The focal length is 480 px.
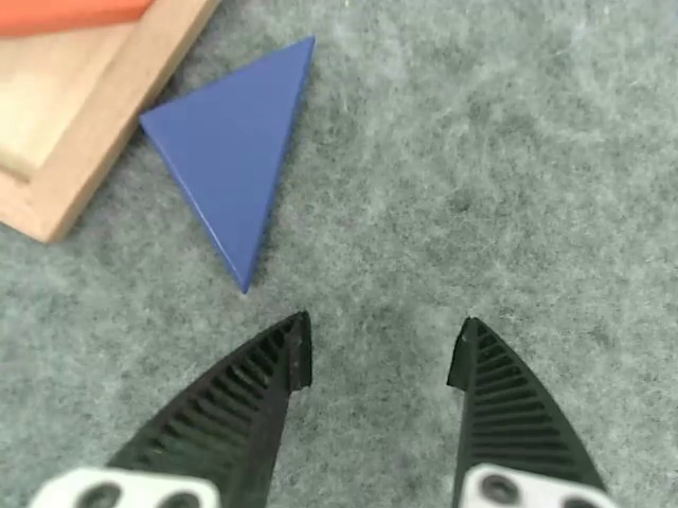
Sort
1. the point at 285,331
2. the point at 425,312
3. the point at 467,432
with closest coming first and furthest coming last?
the point at 467,432
the point at 285,331
the point at 425,312

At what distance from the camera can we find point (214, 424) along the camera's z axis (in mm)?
86

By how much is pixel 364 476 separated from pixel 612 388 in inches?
3.26

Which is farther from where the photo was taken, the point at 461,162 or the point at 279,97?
the point at 461,162

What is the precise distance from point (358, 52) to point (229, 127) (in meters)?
0.04

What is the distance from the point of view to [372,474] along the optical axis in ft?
0.44

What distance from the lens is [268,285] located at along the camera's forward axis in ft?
0.42

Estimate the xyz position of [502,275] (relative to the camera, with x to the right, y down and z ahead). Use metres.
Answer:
(0.050, 0.008, 0.142)

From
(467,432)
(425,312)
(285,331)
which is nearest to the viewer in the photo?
(467,432)

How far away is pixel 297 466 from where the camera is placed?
0.13 m

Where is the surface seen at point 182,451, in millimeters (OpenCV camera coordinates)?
(-25, 34, 80)

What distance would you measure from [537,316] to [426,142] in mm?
62

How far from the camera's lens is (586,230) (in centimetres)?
14.8

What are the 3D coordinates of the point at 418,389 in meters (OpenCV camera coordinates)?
(0.024, 0.040, 0.137)

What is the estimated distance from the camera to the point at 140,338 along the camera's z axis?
12.1 centimetres

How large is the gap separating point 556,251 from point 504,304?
0.076 ft

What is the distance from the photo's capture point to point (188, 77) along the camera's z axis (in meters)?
0.12

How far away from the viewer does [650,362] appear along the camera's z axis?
154 mm

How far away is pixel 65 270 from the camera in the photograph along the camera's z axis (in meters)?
0.12

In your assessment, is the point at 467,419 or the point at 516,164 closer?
the point at 467,419

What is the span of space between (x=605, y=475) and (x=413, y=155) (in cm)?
11.8

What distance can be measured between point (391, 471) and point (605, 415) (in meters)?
0.07

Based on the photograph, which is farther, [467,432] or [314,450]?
[314,450]
